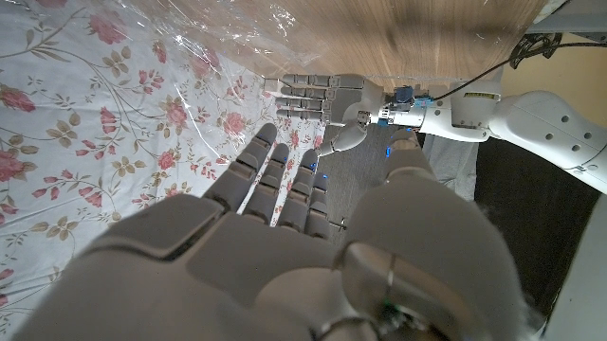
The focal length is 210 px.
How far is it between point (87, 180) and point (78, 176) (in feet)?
0.060

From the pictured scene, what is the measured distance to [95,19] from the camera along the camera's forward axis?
45.0cm

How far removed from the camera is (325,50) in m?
0.500

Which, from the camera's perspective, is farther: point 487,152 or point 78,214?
point 487,152

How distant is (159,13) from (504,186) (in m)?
1.853

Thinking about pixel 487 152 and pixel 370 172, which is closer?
pixel 487 152

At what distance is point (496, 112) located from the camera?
31.2 centimetres

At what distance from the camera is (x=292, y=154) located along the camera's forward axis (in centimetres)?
111.6

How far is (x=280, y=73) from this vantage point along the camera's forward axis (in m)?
0.741

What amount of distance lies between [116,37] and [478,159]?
5.851ft

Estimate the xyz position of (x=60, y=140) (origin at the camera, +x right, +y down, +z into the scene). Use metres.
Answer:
(-0.533, -0.074, 0.455)

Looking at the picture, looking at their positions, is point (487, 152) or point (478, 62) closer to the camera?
point (478, 62)

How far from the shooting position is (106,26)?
18.32 inches

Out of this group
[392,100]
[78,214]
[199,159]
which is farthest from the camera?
[199,159]

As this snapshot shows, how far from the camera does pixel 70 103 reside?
0.455 m

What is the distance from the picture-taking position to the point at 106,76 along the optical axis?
1.588 feet

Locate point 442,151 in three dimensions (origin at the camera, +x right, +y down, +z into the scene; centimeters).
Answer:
(87.8, -16.0, 137.0)

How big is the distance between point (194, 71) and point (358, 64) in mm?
479

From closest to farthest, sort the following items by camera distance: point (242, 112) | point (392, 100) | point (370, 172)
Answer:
point (392, 100), point (242, 112), point (370, 172)

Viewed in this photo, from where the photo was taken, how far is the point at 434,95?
0.335 m

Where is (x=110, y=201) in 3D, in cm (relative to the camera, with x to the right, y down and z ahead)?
(-51.3, 5.7, 54.9)

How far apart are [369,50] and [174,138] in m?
0.575

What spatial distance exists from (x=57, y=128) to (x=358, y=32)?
0.648m
